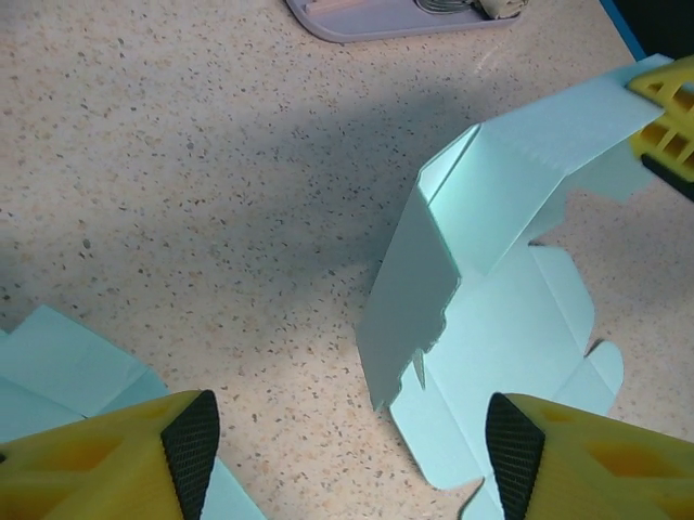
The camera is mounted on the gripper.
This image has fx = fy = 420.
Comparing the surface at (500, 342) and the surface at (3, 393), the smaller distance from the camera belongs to the surface at (3, 393).
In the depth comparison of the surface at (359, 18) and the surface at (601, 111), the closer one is the surface at (601, 111).
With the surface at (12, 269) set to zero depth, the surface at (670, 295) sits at 21.9 cm.
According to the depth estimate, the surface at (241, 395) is 22.0 cm from the camera.
